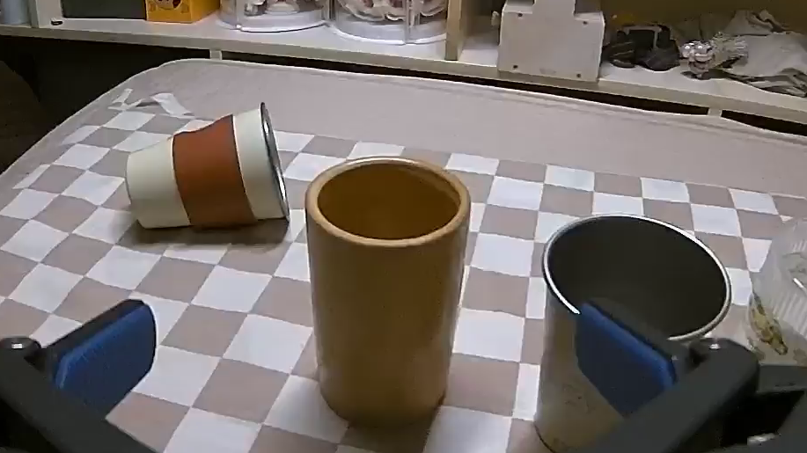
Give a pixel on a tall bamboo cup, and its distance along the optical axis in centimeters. 387,288, 26.6 centimetres
